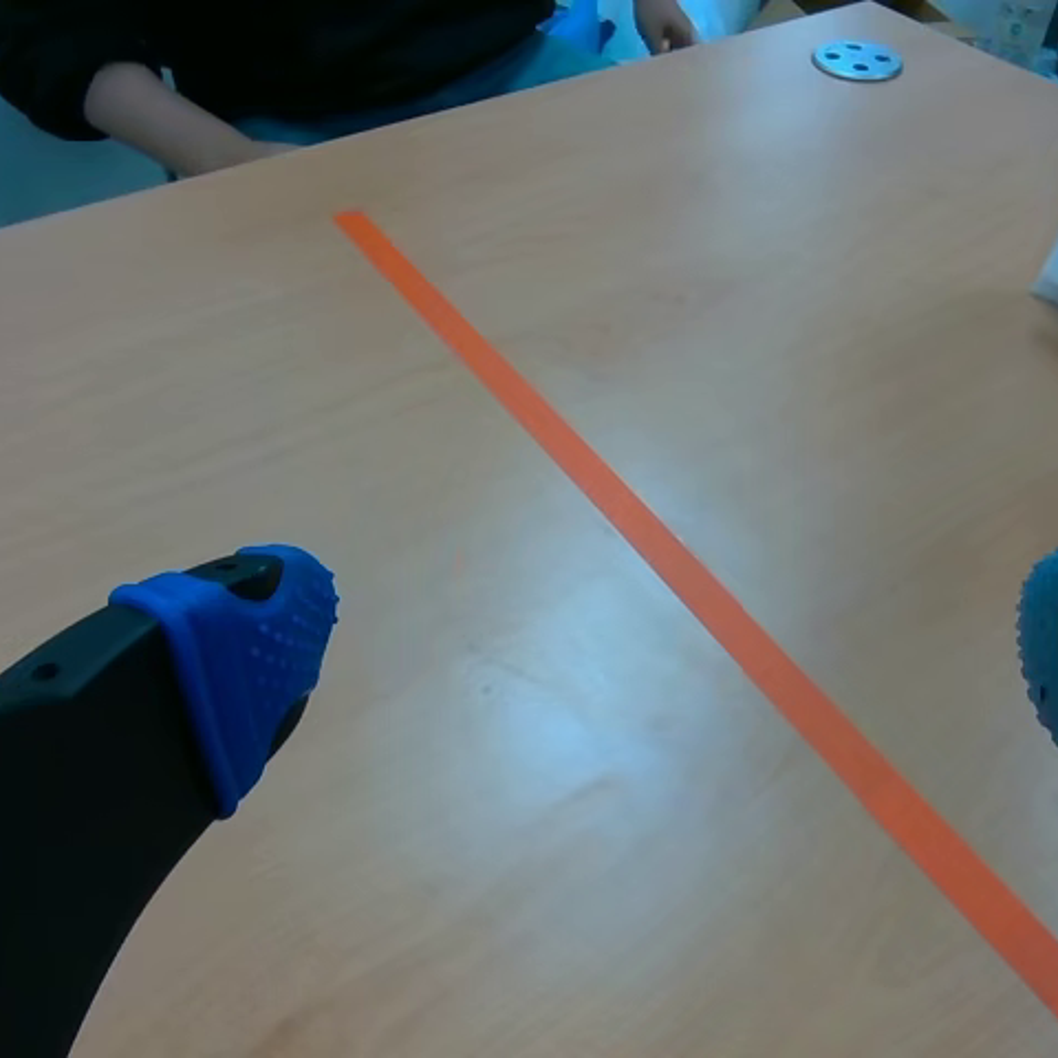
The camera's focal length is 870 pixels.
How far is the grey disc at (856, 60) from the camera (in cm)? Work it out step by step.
True size ≈ 7.8 cm
Opposite edges: (814, 60), (902, 60)
Size in pixels = 902 - 814 = 88 px
Depth = focal length · true size / size in pixels = 870 · 7.8 / 88 = 77.1 cm
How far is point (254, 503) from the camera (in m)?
0.402
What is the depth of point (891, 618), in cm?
37.4
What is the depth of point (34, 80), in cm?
79.5
